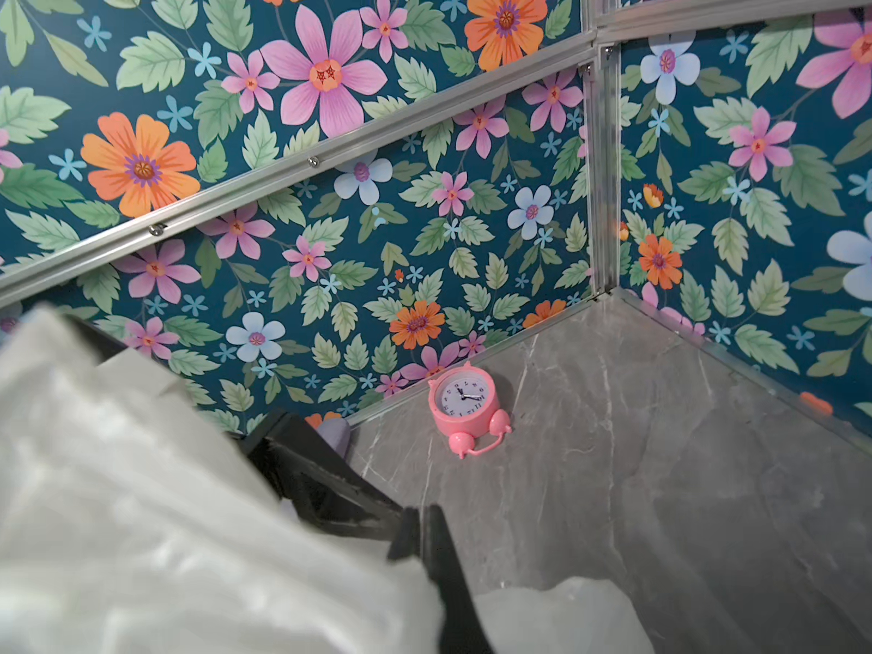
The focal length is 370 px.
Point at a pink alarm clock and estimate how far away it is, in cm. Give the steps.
Location: (465, 405)
Edges: (436, 425), (497, 397)
Size in the image = sqrt((497 - 436)**2 + (425 - 397)**2) = 67 px
Real size ~ 9.7 cm
Distance from the camera = focal length * real size / size in the image = 370 * 9.7 / 67 = 53.6 cm
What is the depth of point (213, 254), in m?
0.523
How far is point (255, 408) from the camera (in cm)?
65.8
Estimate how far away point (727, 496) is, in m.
0.396
